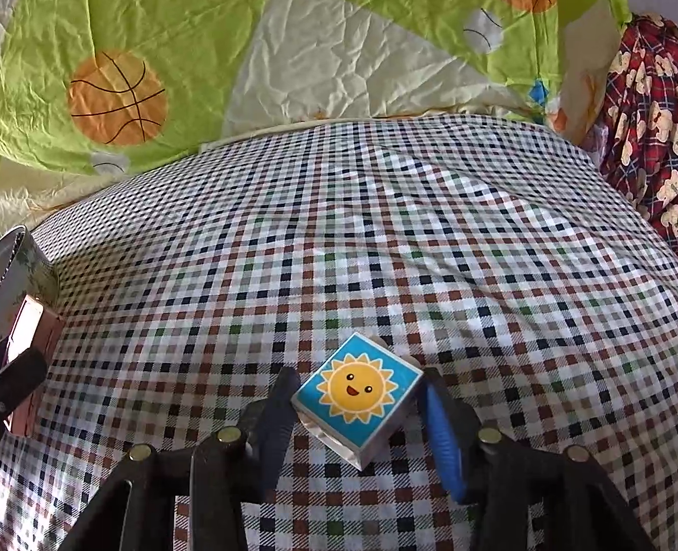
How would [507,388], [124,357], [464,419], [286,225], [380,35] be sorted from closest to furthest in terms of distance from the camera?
[464,419] < [507,388] < [124,357] < [286,225] < [380,35]

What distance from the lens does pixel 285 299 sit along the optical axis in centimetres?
17.8

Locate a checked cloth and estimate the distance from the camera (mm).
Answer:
(404,229), 212 mm

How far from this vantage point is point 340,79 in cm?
33.5

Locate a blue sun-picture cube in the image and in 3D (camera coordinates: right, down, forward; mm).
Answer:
(358, 393), at (6, 40, 101)

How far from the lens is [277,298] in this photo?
179 mm

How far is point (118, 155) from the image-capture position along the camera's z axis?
352mm

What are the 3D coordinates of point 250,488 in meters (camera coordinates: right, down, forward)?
(-0.023, 0.052, 0.062)

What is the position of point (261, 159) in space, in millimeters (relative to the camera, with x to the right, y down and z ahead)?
(-87, -130, 325)

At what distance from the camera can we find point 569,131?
36.2 centimetres

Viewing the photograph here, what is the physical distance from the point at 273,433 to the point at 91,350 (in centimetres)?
17.8

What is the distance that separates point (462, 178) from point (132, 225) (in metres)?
0.33

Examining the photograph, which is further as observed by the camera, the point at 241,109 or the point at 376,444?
the point at 241,109

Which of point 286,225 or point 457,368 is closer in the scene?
point 457,368

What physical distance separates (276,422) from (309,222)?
167 millimetres

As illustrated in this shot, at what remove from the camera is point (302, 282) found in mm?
185

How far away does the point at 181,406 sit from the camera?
134 millimetres

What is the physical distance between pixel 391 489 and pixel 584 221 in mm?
249

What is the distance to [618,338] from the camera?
0.12 m
